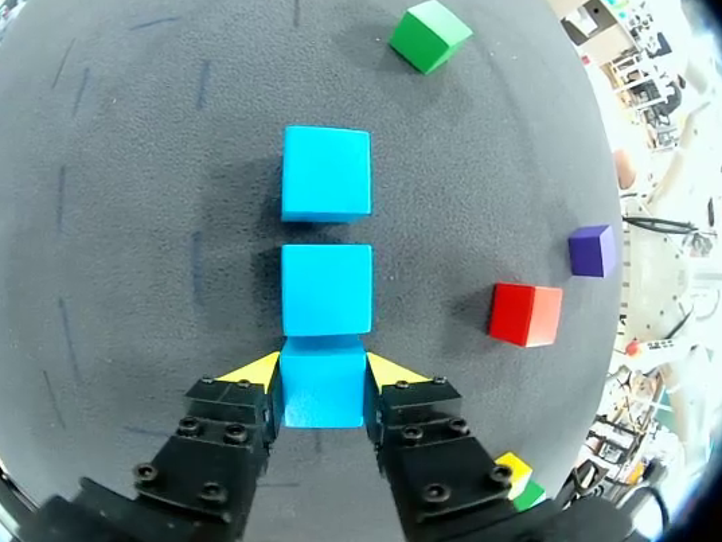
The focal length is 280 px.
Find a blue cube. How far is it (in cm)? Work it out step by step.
Location: (326, 159)
Opposite edges: (283, 174), (370, 174)
Size in the image = 370 - 283 = 87 px
Actual size ≈ 2.9 cm
Depth = focal length * actual size / size in the image = 280 * 2.9 / 87 = 9.3 cm
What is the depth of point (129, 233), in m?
0.107
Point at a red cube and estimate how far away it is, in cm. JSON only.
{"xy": [526, 311], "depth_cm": 10.9}
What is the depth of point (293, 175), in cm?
9.0
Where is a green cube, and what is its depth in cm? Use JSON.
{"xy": [430, 34], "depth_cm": 10.3}
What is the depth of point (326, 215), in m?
0.100
